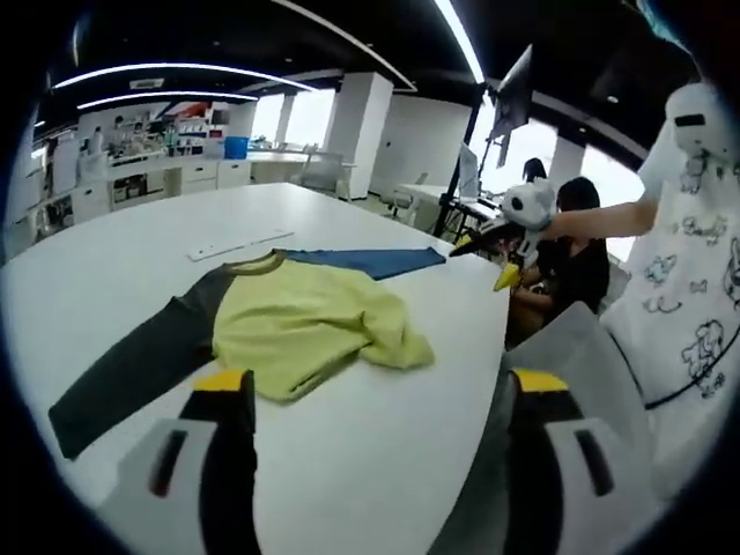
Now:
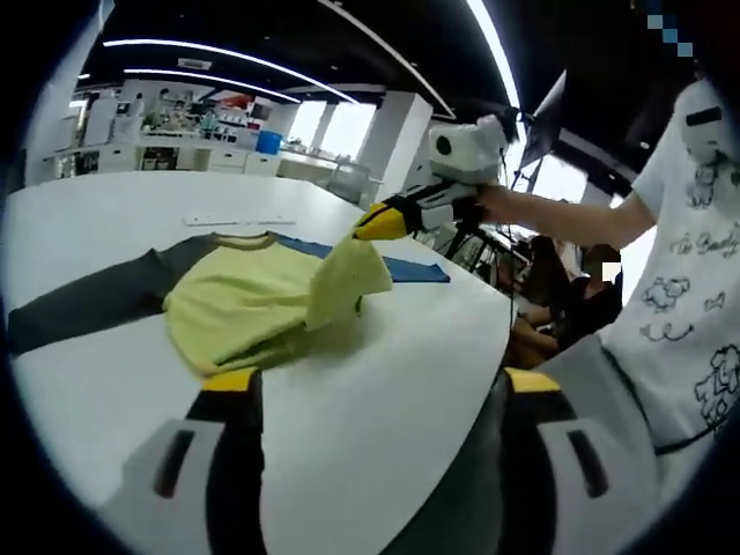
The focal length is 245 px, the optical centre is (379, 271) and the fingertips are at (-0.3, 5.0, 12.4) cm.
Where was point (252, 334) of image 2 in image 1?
[310, 356]
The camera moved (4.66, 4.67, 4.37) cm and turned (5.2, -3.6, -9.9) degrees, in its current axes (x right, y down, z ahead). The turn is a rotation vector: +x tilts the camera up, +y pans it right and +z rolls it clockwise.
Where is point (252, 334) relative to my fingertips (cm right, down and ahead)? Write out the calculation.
Same point in image 1: (310, 356)
Lens distortion: too large to triangulate
Depth ≈ 23.1 cm
Right of the camera ≈ -13.6 cm
Down from the camera ≈ 6.8 cm
From the fingertips = (right, down, depth) - fingertips = (-13.6, 6.8, 23.1) - (-0.3, 5.0, 12.4) = (-13.3, 1.8, 10.7) cm
Between the fingers? no
